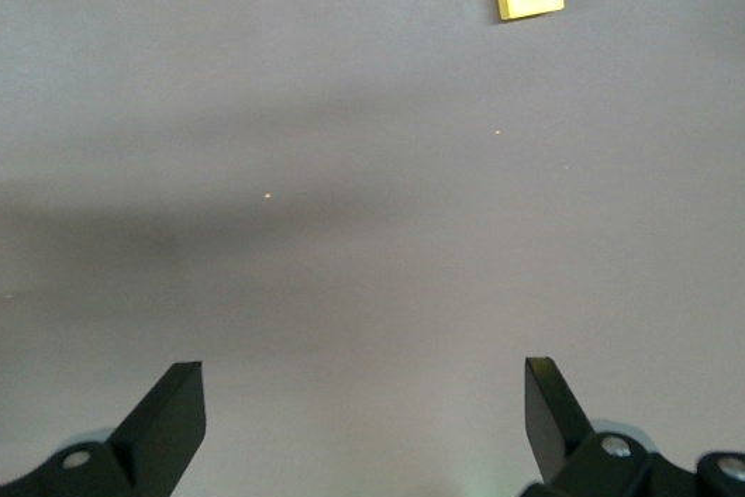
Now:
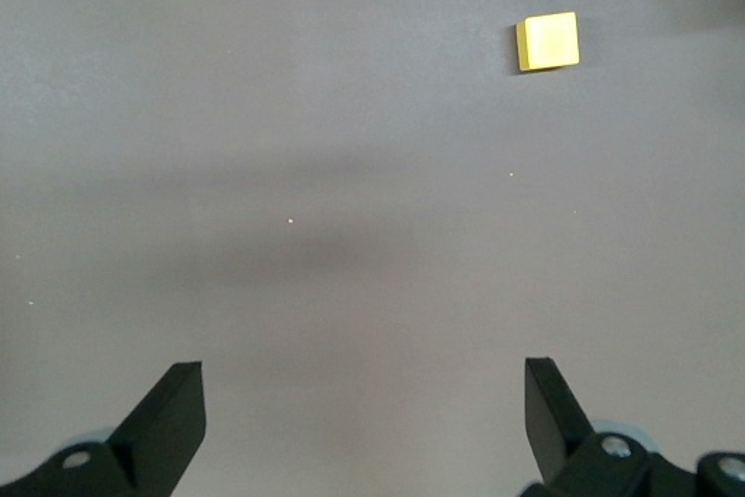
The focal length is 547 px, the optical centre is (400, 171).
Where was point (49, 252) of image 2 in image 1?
[21, 244]
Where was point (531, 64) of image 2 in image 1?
[512, 12]
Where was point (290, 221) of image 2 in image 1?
[268, 196]
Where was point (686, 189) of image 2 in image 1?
[684, 136]
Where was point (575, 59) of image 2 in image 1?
[560, 4]
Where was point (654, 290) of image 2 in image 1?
[652, 243]
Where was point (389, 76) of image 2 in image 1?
[360, 35]
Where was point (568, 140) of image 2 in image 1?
[556, 91]
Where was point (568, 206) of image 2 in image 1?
[559, 161]
